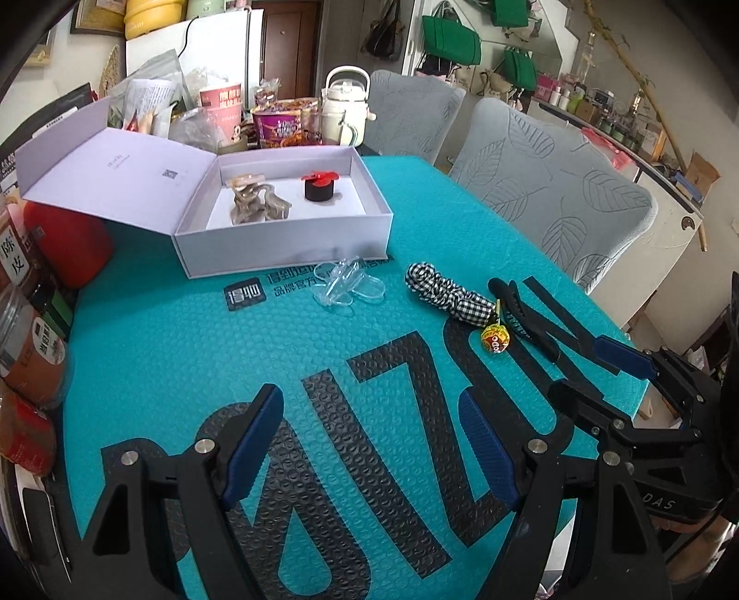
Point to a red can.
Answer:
(69,245)

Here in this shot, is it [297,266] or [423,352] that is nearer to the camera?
[423,352]

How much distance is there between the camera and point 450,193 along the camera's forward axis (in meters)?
0.432

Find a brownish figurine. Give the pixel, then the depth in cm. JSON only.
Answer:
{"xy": [258, 202], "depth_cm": 32.8}

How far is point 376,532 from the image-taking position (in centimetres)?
14.2

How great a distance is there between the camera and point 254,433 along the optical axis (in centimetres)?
8.2

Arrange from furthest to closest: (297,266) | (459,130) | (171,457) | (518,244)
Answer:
(459,130)
(518,244)
(297,266)
(171,457)

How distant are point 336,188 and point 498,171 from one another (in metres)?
0.353

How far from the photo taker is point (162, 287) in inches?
9.73

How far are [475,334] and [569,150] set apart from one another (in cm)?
48.7

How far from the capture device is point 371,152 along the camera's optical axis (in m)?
0.571

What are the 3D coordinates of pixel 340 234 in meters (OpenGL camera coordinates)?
(-0.027, 0.077, -0.272)

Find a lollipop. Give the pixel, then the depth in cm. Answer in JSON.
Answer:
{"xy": [494, 343], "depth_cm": 23.1}

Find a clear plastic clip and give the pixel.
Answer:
(344, 289)

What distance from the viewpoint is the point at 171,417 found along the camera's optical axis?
16.9cm

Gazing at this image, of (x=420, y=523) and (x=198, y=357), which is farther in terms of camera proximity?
(x=198, y=357)

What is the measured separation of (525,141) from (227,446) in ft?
2.163

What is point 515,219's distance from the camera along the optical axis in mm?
489

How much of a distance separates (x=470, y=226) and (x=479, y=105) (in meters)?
0.350

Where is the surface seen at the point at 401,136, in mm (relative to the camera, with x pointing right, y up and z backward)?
(103, 540, -746)

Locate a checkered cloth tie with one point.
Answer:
[443,293]

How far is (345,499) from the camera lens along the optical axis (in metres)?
0.156

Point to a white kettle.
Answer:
(344, 108)
